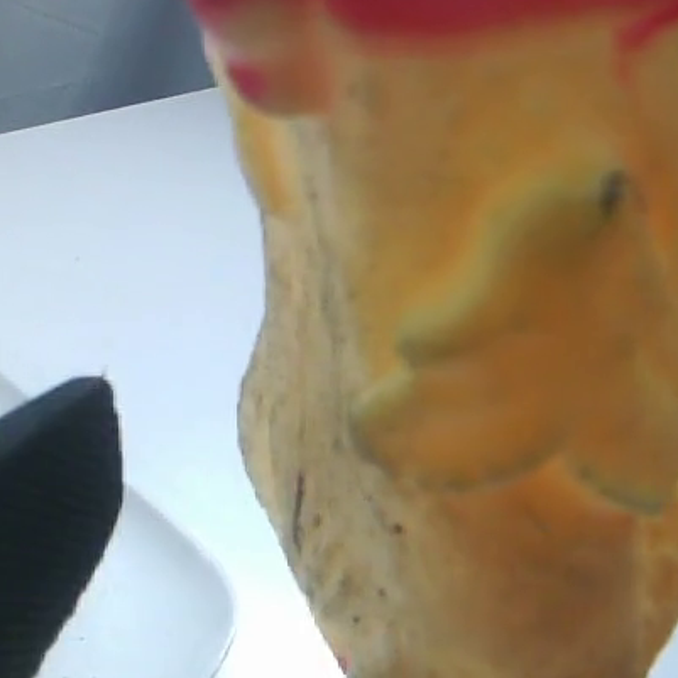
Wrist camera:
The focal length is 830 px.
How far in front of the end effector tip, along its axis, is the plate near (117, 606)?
The approach-axis offset between the TCP and the plate near (117, 606) is 15.5 cm.
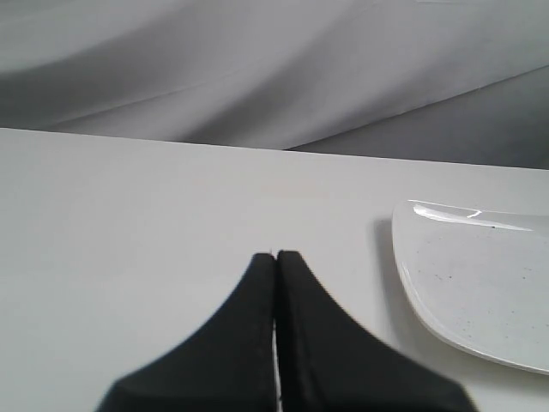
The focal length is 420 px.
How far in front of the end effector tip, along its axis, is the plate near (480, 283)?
The approach-axis offset between the TCP and the plate near (480, 283) is 24.1 cm.
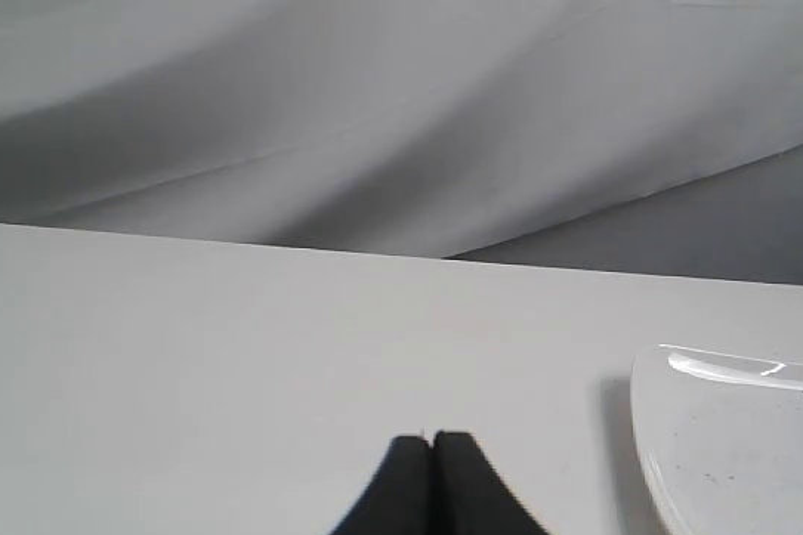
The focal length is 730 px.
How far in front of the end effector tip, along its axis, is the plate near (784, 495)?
The approach-axis offset between the TCP and the plate near (784, 495) is 23.6 cm.
